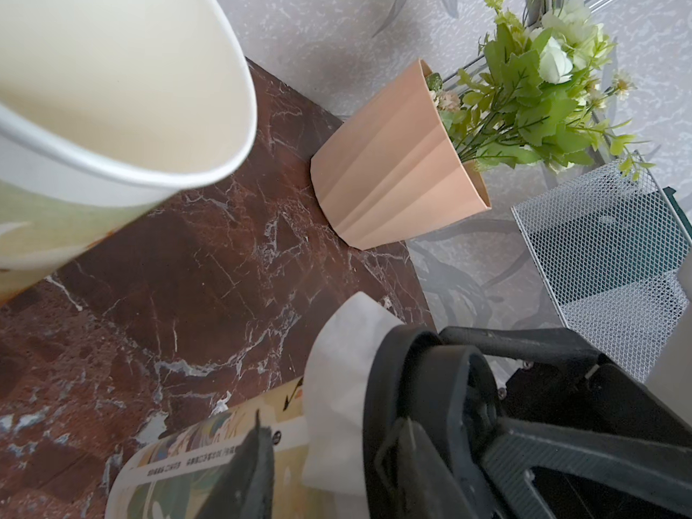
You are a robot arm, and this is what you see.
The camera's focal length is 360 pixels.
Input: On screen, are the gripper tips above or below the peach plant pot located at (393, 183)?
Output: below
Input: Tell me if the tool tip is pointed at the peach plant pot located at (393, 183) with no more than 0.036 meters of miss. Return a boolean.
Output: false
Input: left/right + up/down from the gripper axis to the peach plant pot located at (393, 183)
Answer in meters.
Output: right 0.071 meters / down 0.046 meters
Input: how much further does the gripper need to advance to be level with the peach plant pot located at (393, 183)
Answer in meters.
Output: about 0.336 meters
